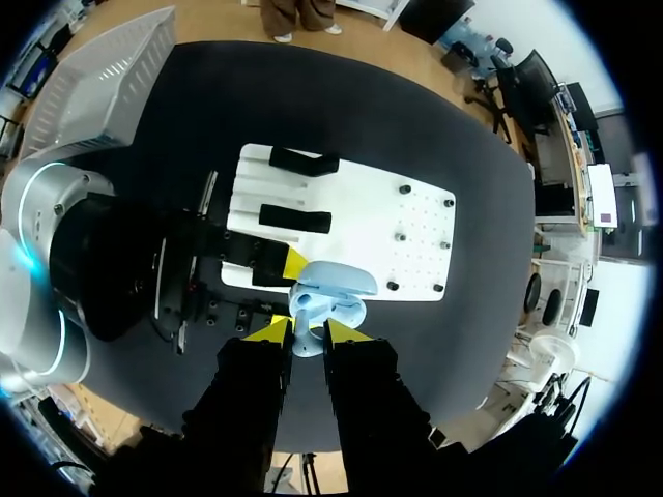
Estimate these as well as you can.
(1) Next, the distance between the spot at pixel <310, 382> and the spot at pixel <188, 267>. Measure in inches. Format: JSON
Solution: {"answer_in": 9}
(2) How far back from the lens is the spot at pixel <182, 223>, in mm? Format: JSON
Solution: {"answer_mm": 115}
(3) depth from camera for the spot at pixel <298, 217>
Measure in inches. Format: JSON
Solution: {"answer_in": 9}
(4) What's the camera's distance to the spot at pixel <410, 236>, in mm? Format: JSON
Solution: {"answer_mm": 263}
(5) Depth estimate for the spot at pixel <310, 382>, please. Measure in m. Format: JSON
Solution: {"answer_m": 0.25}
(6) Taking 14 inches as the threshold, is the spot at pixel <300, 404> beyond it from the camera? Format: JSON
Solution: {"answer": false}
